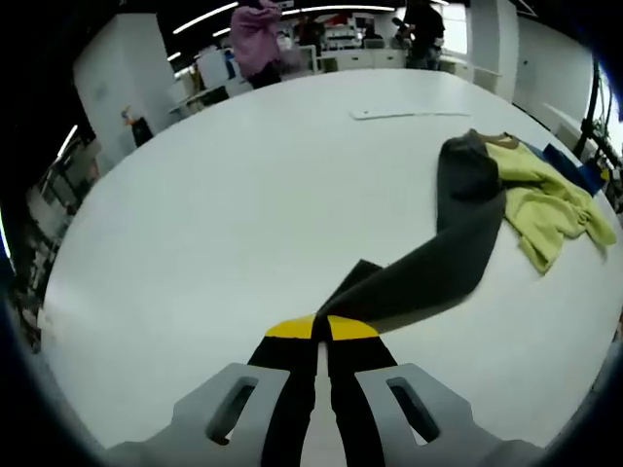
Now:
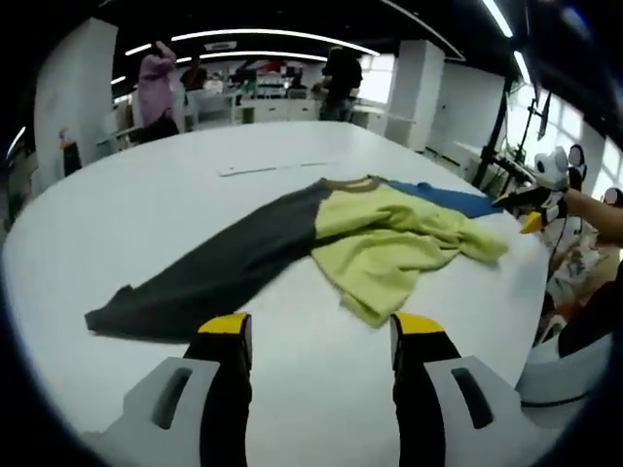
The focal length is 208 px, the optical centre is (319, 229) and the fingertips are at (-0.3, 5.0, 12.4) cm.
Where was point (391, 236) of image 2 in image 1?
[545, 197]
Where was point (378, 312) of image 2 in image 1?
[548, 260]
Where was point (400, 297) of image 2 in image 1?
[555, 253]
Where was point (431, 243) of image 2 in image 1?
[572, 213]
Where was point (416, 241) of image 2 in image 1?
[563, 209]
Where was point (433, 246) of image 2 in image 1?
[573, 216]
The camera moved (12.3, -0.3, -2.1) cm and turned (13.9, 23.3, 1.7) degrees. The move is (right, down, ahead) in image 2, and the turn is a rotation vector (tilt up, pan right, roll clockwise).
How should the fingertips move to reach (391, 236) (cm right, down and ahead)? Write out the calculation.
In image 1: (545, 197)
Lens distortion: too large to triangulate
Depth ~ 27.3 cm
Right of the camera ~ 9.9 cm
Down from the camera ~ 1.0 cm
Offset = (right, down, depth) - fingertips = (9.9, 1.0, 27.3) - (-0.3, 5.0, 12.4) = (10.2, -4.0, 14.9) cm
If I closed now, would that point be between the fingertips? no
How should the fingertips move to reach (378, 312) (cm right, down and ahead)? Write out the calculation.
In image 1: (548, 260)
Lens distortion: too large to triangulate
Depth ~ 18.9 cm
Right of the camera ~ 5.9 cm
Down from the camera ~ 8.3 cm
Offset = (right, down, depth) - fingertips = (5.9, 8.3, 18.9) - (-0.3, 5.0, 12.4) = (6.2, 3.3, 6.5) cm
If I closed now, would that point be between the fingertips? no
